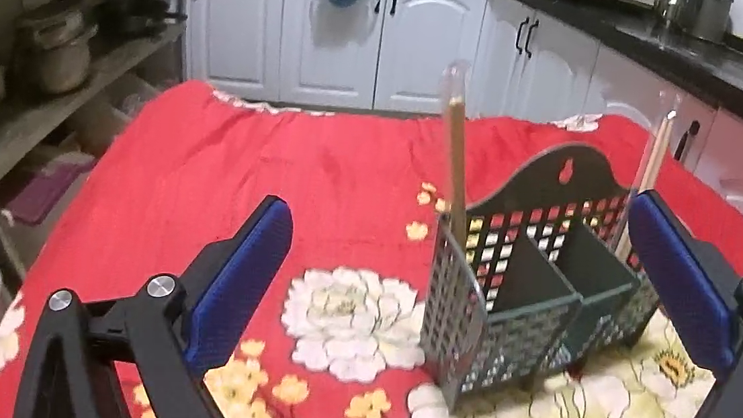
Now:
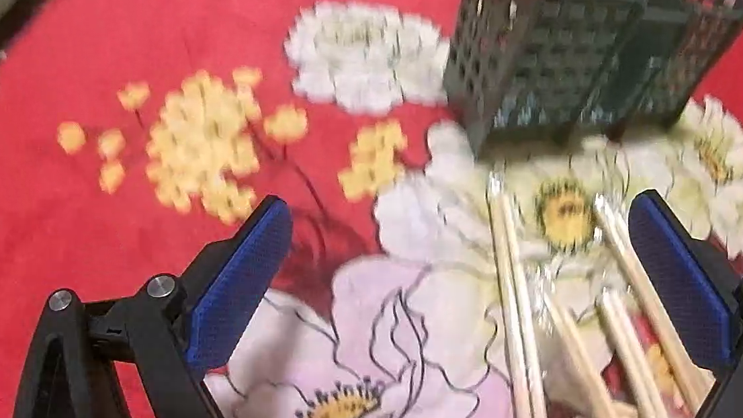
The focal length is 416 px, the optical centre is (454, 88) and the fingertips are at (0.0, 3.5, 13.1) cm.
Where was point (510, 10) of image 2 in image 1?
[467, 310]
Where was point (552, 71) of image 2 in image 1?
[511, 344]
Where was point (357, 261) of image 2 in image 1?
out of view
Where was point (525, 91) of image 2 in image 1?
[490, 357]
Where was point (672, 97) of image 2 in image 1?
[631, 325]
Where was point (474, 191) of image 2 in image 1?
out of view
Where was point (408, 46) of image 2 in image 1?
[388, 312]
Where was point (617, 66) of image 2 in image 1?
[567, 333]
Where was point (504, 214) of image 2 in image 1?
out of view
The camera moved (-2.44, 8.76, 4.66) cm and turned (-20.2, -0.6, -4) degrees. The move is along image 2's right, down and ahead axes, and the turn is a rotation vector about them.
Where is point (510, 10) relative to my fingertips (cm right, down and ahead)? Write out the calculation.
In image 1: (467, 310)
Lens distortion: too large to triangulate
Depth by eye ≈ 18.6 cm
Right of the camera = (x - centre x) * depth / focal length = (510 - 454) * 18.6 / 416 = 2.5 cm
Down from the camera = (y - centre y) * depth / focal length = (10 - 88) * 18.6 / 416 = -3.5 cm
From the fingertips = (right, down, depth) - fingertips = (2.5, -3.5, 18.6) - (0.0, 3.5, 13.1) = (2.5, -7.0, 5.5) cm
Between the fingers? no
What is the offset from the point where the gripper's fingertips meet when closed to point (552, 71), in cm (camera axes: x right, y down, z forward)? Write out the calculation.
In image 1: (511, 344)
Lens distortion: too large to triangulate
Depth by eye ≈ 20.1 cm
Right of the camera = (x - centre x) * depth / focal length = (552 - 454) * 20.1 / 416 = 4.7 cm
Down from the camera = (y - centre y) * depth / focal length = (71 - 88) * 20.1 / 416 = -0.8 cm
From the fingertips = (right, down, depth) - fingertips = (4.7, -0.8, 20.1) - (0.0, 3.5, 13.1) = (4.7, -4.3, 7.0) cm
Between the fingers? no
